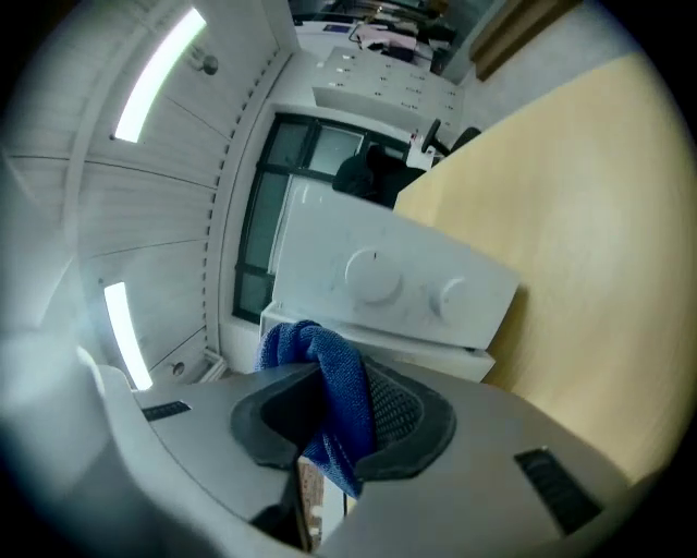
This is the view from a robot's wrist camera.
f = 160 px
1. how far away is the surface at (289, 153) from the camera in this shot
[metres]
2.28
2. Can you tell how far the surface at (411, 132) is from the camera, in metres?
1.84
3. Quick one: depth of the surface at (252, 299), in metres?
2.82
